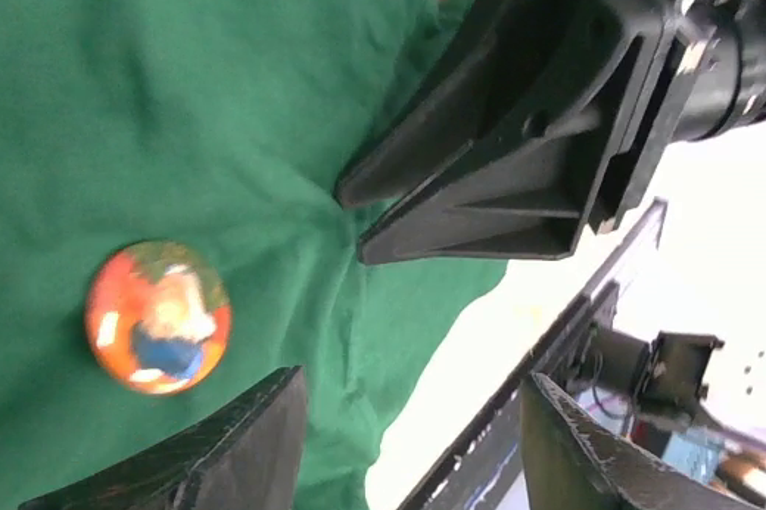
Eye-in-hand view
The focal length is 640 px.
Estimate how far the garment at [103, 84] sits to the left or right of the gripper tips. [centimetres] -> About 7.6 cm to the left.
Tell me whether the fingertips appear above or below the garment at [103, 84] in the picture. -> The fingertips appear below the garment at [103, 84] in the picture.
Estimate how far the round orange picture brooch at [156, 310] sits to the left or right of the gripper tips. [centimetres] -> About 7.5 cm to the left.
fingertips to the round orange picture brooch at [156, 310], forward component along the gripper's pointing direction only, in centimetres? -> 3.2 cm forward.
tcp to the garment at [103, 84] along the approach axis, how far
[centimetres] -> Around 5.6 cm forward.
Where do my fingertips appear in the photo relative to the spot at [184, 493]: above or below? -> In the photo, the fingertips are above the spot at [184, 493].
